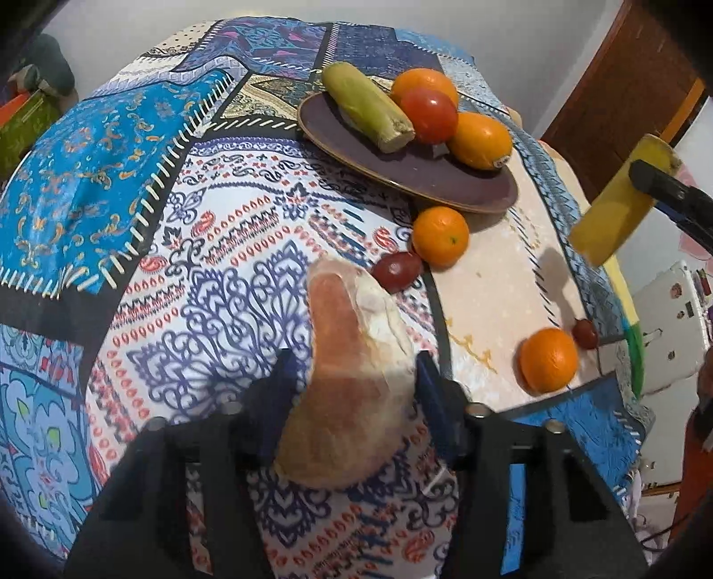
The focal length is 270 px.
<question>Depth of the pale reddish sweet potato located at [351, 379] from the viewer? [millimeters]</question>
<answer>99mm.</answer>
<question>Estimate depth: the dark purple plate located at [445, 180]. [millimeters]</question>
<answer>191mm.</answer>
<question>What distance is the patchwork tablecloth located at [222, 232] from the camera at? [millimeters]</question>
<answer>133mm.</answer>
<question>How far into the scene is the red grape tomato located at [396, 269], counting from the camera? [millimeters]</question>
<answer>133mm.</answer>
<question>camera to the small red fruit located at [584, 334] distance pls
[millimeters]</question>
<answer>154mm.</answer>
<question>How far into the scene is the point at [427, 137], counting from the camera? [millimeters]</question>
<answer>184mm.</answer>
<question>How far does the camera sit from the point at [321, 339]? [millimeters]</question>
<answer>114mm.</answer>
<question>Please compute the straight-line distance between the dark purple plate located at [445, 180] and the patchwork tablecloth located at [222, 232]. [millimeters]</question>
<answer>160mm.</answer>
